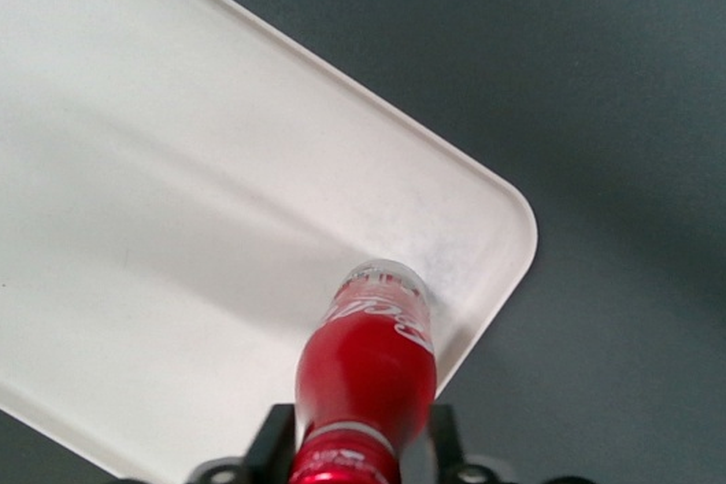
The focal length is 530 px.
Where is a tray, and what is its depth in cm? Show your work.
Position in the image: (169, 183)
Edge pixels: (25, 421), (279, 33)
Size in pixels = sqrt((279 - 25)^2 + (421 - 33)^2) = 464 px
Physical size ≈ 27.2 cm
Distance = focal length * physical size / size in pixels = 530 * 27.2 / 464 = 31.1 cm
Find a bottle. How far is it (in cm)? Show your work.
Position in the image: (367, 366)
Edge pixels: (296, 396), (416, 433)
Size in pixels = sqrt((416 - 296)^2 + (433 - 396)^2) = 126 px
Physical size ≈ 3.9 cm
Distance = focal length * physical size / size in pixels = 530 * 3.9 / 126 = 16.4 cm
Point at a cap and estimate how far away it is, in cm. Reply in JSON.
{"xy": [345, 483], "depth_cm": 11.7}
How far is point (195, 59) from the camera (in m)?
0.280
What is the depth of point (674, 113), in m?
0.282
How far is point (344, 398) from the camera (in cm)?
15.0
